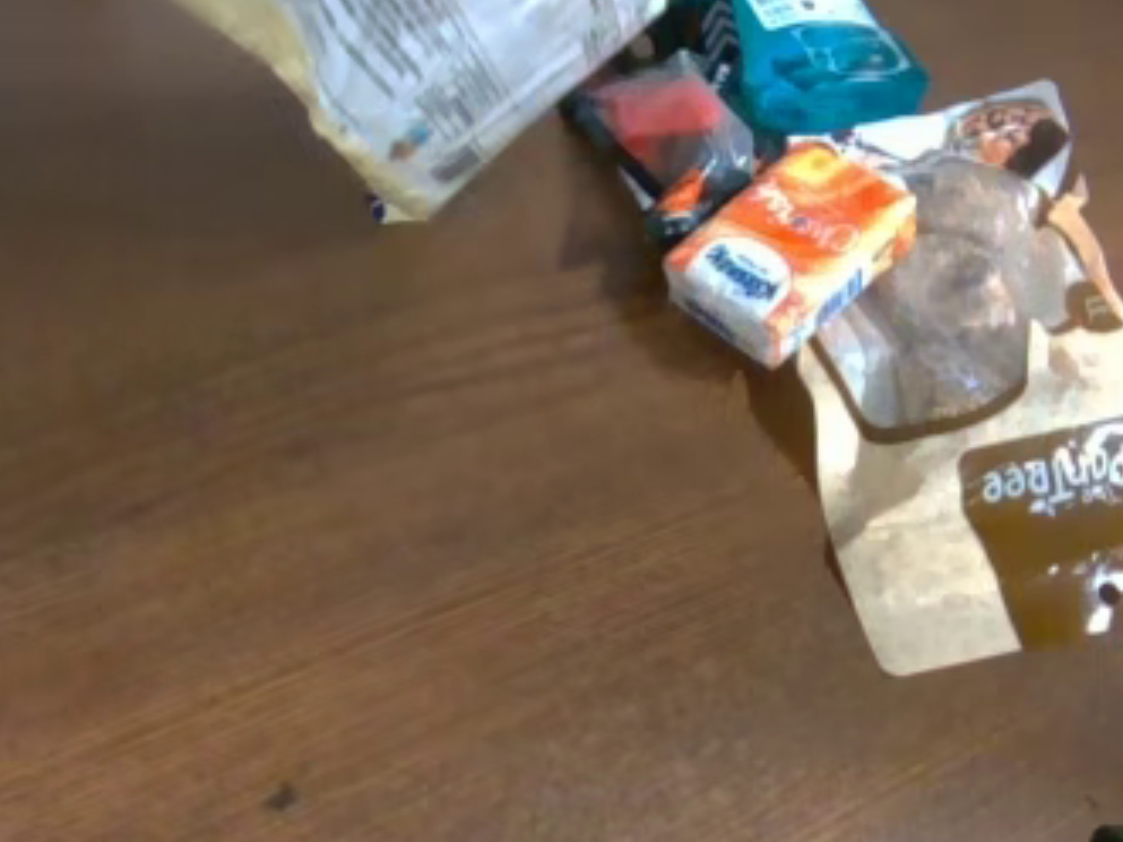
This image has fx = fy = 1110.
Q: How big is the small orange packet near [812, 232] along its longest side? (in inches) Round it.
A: Probably 3 inches.
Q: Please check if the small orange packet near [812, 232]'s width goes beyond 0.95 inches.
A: yep
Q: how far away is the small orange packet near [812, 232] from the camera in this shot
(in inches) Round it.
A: Maybe 15 inches.
